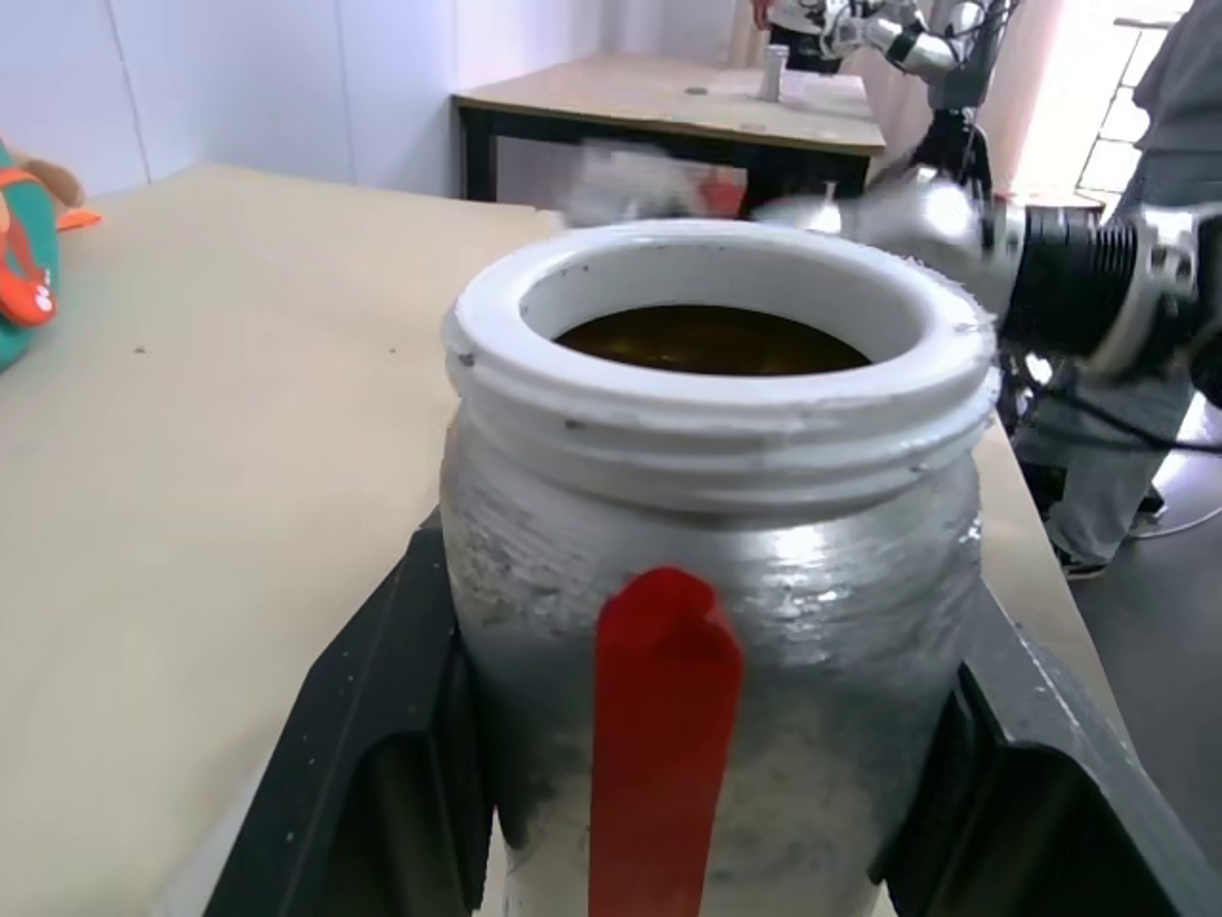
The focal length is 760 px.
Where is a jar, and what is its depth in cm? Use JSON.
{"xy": [816, 495], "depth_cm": 5.2}
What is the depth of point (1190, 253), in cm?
26.2
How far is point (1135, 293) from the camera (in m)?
0.266
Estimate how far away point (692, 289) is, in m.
0.073
